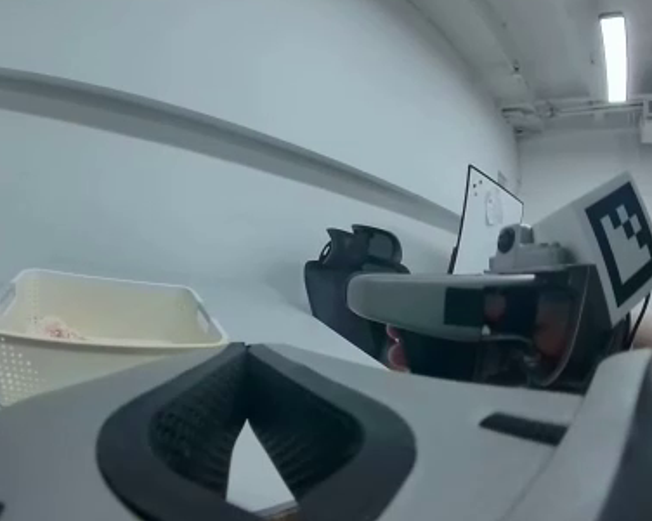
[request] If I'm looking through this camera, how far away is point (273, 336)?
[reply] 755 mm.
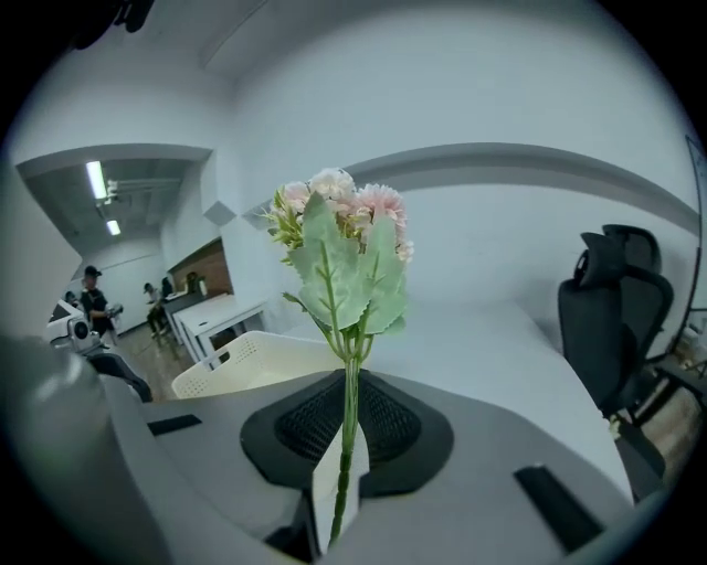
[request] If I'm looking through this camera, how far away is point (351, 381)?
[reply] 104 mm.
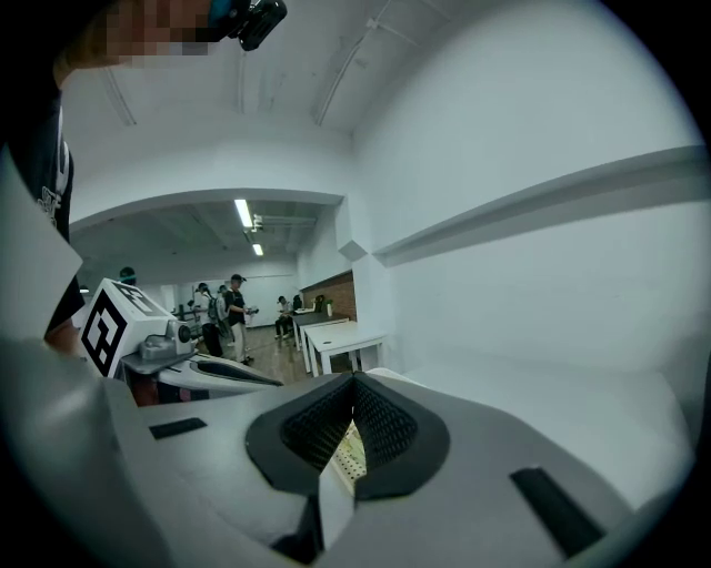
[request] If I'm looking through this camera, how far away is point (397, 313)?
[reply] 1523 mm.
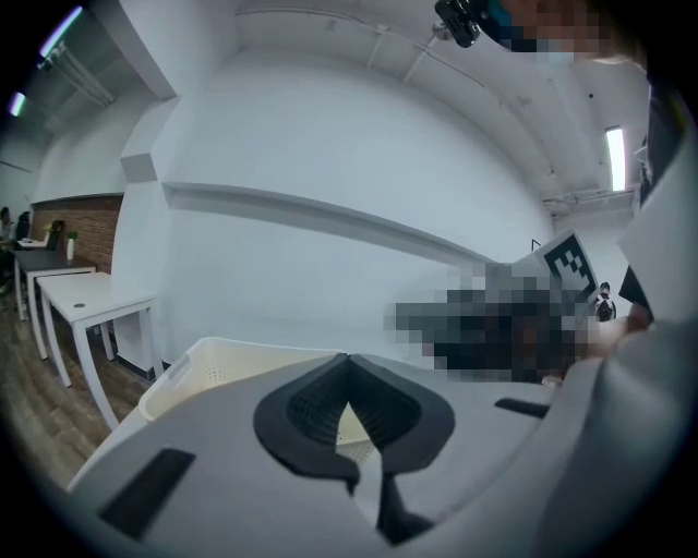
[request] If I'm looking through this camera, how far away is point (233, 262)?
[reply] 945 mm.
